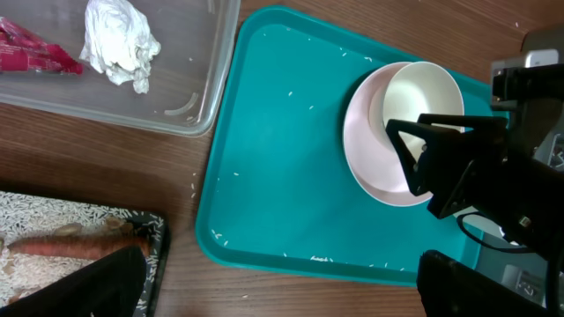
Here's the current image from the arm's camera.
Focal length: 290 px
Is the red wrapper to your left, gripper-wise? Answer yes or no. Yes
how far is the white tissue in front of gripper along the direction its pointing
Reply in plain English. About 20.4 cm, forward only.
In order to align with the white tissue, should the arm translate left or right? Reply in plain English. Left, that's it.
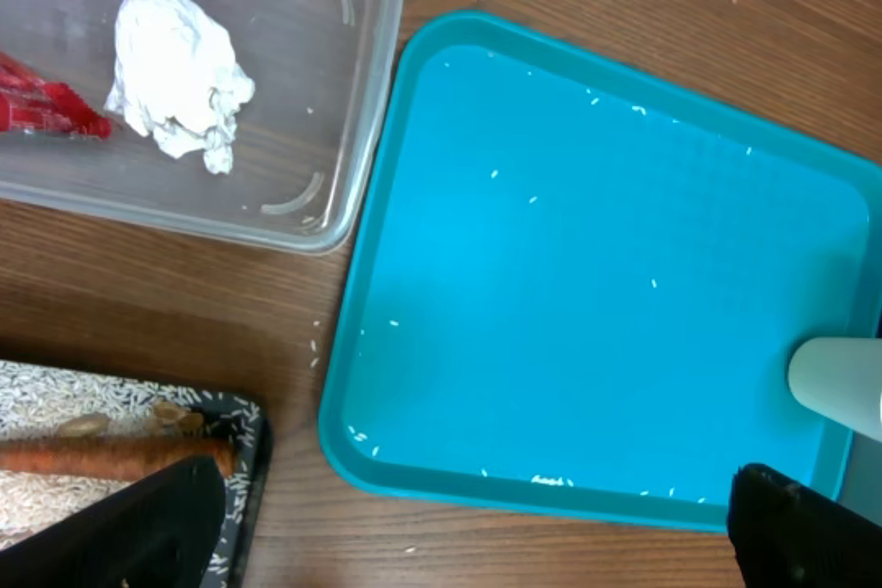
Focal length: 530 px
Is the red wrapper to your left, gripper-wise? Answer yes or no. Yes
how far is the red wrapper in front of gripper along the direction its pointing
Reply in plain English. About 19.3 cm, forward only.
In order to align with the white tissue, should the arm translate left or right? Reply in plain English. Left, that's it.
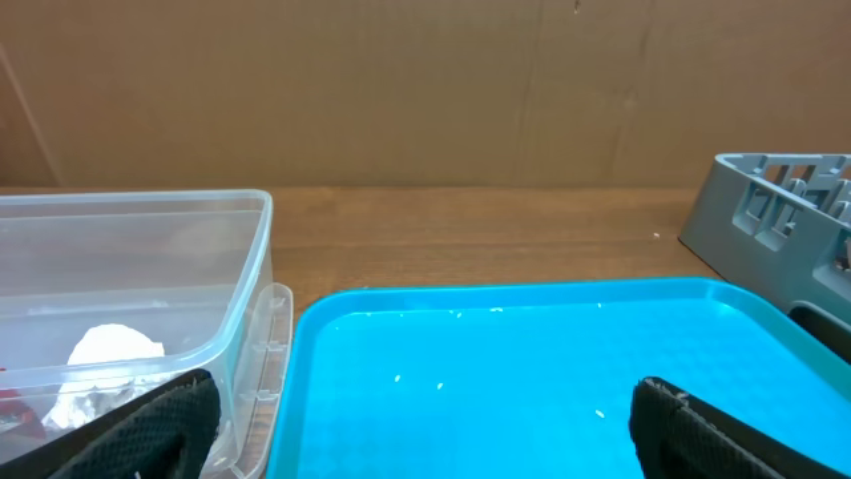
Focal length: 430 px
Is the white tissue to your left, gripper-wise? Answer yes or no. Yes
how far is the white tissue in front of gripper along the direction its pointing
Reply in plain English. About 14.6 cm, forward only.
